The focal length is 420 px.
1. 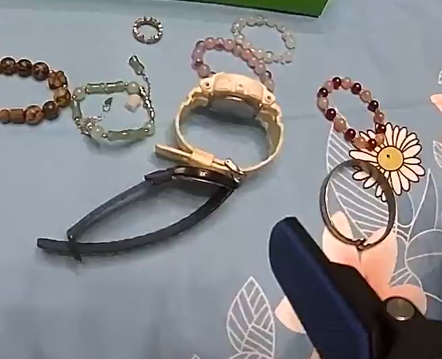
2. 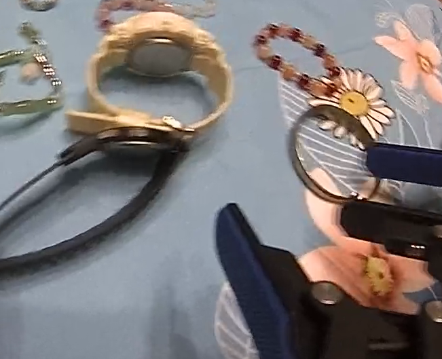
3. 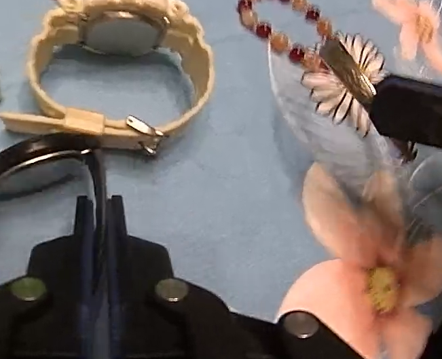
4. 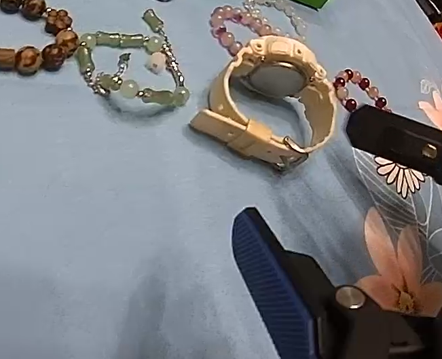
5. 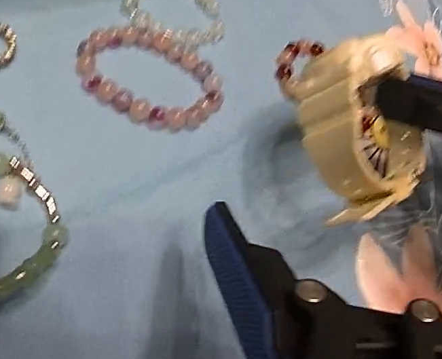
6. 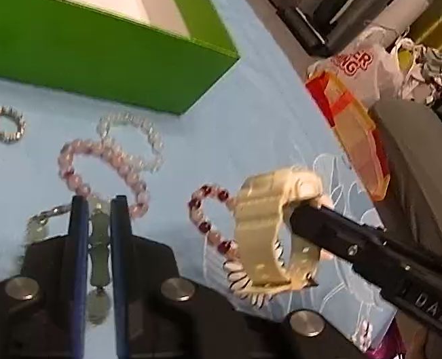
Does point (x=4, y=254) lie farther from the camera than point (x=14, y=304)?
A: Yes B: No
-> A: Yes
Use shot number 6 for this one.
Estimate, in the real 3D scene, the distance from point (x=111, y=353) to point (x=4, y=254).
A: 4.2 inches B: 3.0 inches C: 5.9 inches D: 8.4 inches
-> B: 3.0 inches
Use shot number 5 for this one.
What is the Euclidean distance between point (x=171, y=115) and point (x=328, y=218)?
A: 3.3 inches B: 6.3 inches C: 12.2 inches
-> A: 3.3 inches
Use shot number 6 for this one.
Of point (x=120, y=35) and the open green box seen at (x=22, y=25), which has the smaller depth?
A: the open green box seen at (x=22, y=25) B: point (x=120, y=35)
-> A: the open green box seen at (x=22, y=25)
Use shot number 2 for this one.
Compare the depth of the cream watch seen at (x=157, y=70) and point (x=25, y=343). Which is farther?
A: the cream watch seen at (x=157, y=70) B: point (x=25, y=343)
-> A: the cream watch seen at (x=157, y=70)
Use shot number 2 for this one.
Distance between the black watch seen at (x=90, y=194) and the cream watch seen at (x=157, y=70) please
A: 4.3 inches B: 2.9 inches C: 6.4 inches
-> B: 2.9 inches
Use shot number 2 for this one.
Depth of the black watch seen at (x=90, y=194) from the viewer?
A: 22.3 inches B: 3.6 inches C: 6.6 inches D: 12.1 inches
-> C: 6.6 inches
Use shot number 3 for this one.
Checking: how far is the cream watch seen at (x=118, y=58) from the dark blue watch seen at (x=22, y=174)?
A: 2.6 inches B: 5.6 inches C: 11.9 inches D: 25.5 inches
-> A: 2.6 inches
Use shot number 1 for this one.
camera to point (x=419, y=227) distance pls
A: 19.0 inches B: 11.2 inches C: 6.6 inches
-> B: 11.2 inches
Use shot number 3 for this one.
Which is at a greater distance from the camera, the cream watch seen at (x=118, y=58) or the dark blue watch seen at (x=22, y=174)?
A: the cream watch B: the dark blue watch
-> A: the cream watch
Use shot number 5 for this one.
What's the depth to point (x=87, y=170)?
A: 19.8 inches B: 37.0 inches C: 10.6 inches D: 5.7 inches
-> D: 5.7 inches
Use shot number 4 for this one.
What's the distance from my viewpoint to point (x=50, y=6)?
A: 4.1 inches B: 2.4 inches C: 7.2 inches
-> C: 7.2 inches
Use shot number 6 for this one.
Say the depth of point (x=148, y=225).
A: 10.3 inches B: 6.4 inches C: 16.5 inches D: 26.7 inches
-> A: 10.3 inches
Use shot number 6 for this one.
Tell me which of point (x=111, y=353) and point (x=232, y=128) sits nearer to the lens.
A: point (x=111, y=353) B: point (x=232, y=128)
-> A: point (x=111, y=353)
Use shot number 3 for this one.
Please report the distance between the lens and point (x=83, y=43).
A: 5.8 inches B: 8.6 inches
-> A: 5.8 inches
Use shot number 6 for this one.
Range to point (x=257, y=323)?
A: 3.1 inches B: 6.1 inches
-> A: 3.1 inches
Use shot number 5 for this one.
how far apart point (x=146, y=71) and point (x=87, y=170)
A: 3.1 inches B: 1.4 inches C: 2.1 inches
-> C: 2.1 inches
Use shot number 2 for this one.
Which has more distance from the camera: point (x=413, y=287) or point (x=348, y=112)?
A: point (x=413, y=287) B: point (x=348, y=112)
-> B: point (x=348, y=112)
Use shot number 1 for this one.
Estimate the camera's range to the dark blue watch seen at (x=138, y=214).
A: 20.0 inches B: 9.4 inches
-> B: 9.4 inches
